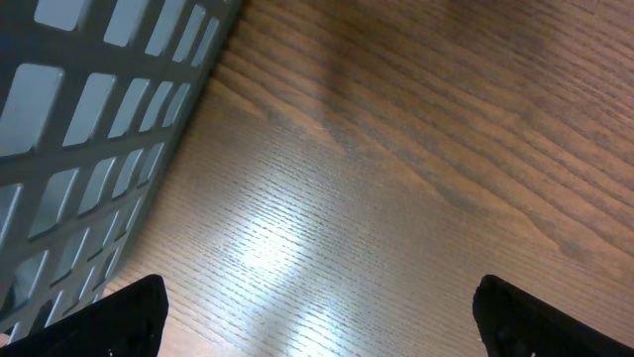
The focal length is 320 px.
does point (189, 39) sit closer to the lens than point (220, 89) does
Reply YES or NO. YES
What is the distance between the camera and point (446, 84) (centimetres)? Roughly 20.7cm.
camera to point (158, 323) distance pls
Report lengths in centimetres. Point (158, 323) sits about 9.2cm away.
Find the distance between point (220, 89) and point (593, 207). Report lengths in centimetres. Around 26.3cm.
